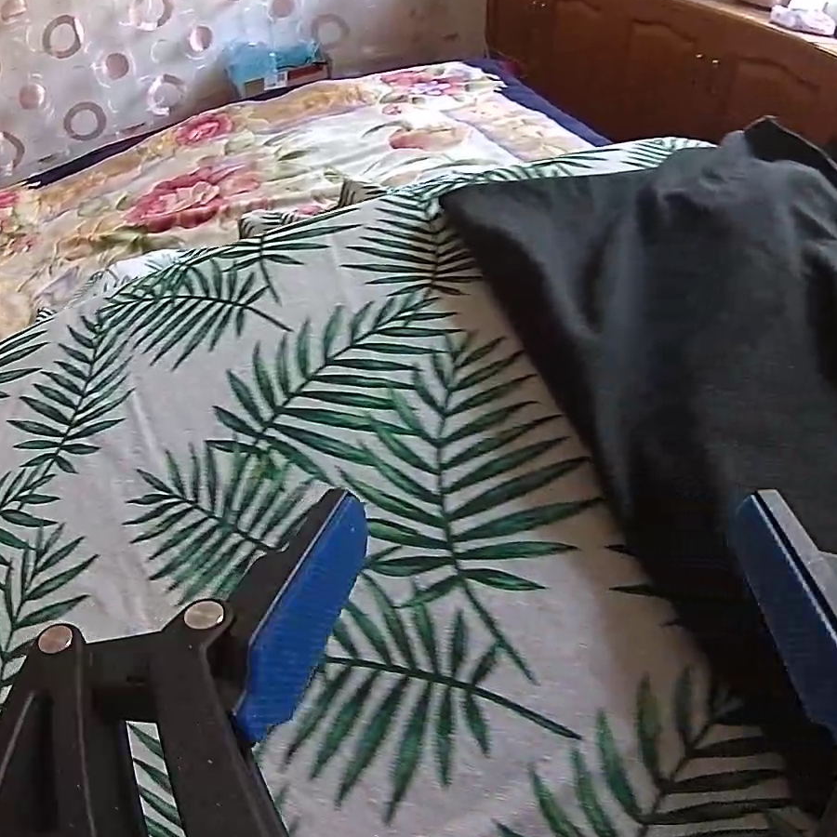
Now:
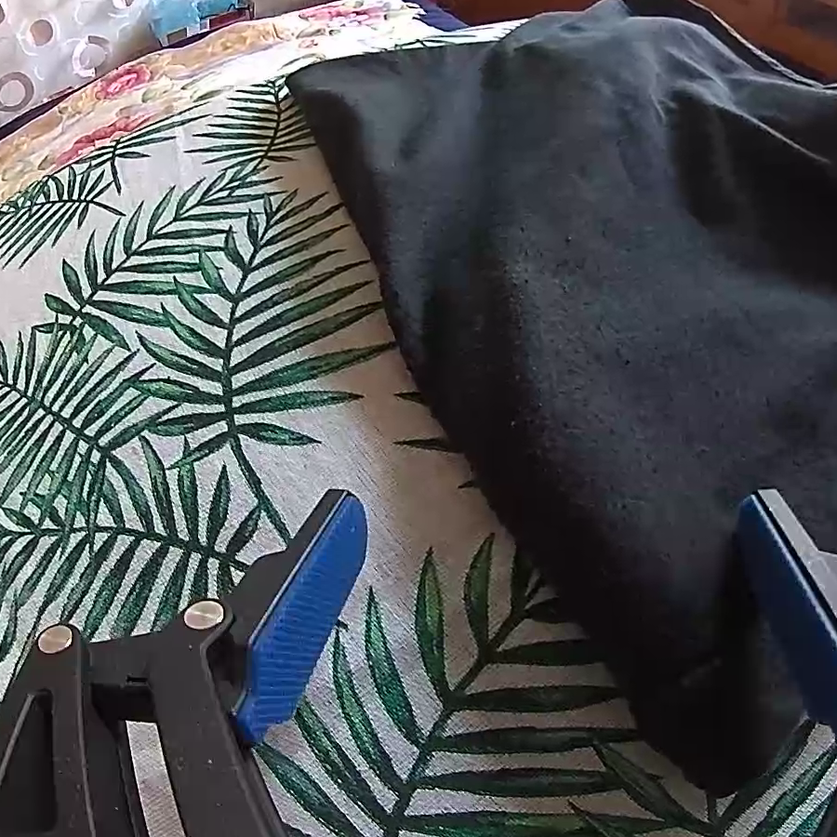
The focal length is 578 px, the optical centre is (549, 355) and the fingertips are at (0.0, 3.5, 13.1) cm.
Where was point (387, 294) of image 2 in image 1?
[584, 449]
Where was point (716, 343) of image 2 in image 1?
out of view
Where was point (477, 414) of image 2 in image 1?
[668, 550]
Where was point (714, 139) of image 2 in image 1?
out of view
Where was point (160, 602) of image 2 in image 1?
[404, 725]
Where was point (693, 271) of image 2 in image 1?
[832, 435]
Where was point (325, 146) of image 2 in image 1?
[494, 283]
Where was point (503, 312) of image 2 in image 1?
[688, 474]
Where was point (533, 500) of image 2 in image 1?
[716, 622]
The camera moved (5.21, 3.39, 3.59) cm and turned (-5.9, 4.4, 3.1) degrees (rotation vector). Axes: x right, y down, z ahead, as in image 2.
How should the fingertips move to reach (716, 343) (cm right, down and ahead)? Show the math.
In image 1: out of view, so can't triangulate
Estimated depth: about 16.3 cm
Right of the camera: about 4.9 cm
Down from the camera: about -0.4 cm
Offset = (right, down, depth) - fingertips = (4.9, -0.4, 16.3) - (0.0, 3.5, 13.1) = (4.9, -3.9, 3.2) cm
Between the fingers? no
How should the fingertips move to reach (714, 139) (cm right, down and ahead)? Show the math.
In image 1: out of view, so can't triangulate
Estimated depth: about 21.8 cm
Right of the camera: about 6.8 cm
Down from the camera: about -8.9 cm
Offset = (right, down, depth) - fingertips = (6.8, -8.9, 21.8) - (0.0, 3.5, 13.1) = (6.8, -12.4, 8.7) cm
Between the fingers? no
